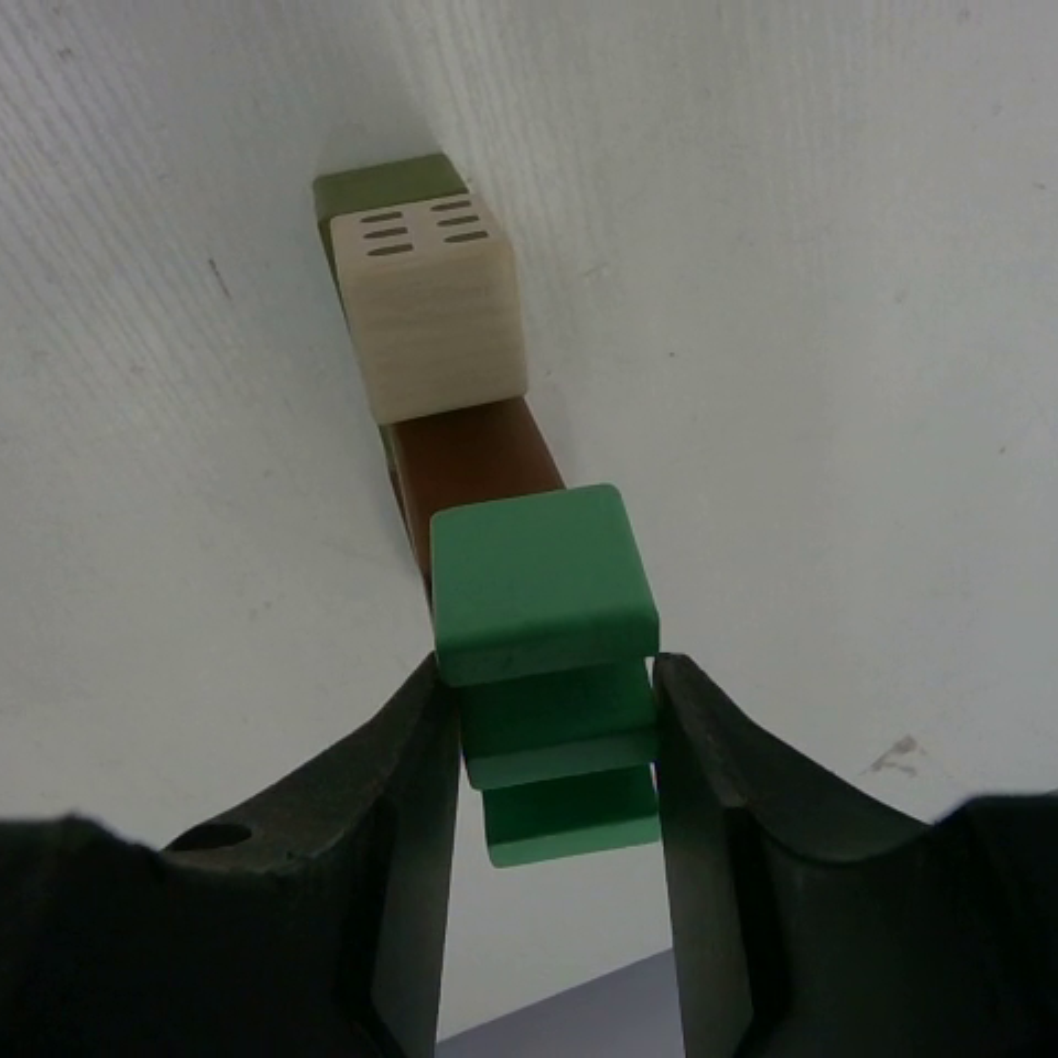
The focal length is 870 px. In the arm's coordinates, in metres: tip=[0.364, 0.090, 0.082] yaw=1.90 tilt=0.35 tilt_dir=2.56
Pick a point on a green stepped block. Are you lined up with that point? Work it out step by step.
Green stepped block: at (578, 721)
Spot straight below the gripper: (564, 647)
Gap right in the picture ≈ -0.004 m
Gap up in the picture ≈ 0.004 m
Picture right, in the arm's axes = (cos(yaw), sin(yaw)) = (cos(1.90), sin(1.90)) = (-0.323, 0.946)
Picture up, in the arm's axes = (-sin(yaw), cos(yaw)) = (-0.946, -0.323)
Move = gap right * picture right + gap up * picture up = -0.004 * (-0.323, 0.946) + 0.004 * (-0.946, -0.323) = (-0.002, -0.005) m
Goal = tip + move = (0.364, 0.090) + (-0.002, -0.005) = (0.362, 0.085) m
Length of the move = sqrt((-0.002)^2 + (-0.005)^2) = 0.005 m
Lined up (within 0.02 m)? 0.005 < 0.02, so yes
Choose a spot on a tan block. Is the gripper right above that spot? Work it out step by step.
Tan block: at (426, 270)
Spot straight below the gripper: (564, 647)
Gap right in the picture ≈ -0.013 m
Gap up in the picture ≈ 0.055 m
Picture right, in the arm's axes = (cos(yaw), sin(yaw)) = (cos(1.90), sin(1.90)) = (-0.323, 0.946)
Picture up, in the arm's axes = (-sin(yaw), cos(yaw)) = (-0.946, -0.323)
Move = gap right * picture right + gap up * picture up = -0.013 * (-0.323, 0.946) + 0.055 * (-0.946, -0.323) = (-0.048, -0.030) m
Goal = tip + move = (0.364, 0.090) + (-0.048, -0.030) = (0.316, 0.060) m
Length of the move = sqrt((-0.048)^2 + (-0.030)^2) = 0.057 m
Lined up (within 0.02 m)? 0.057 >= 0.02, so no
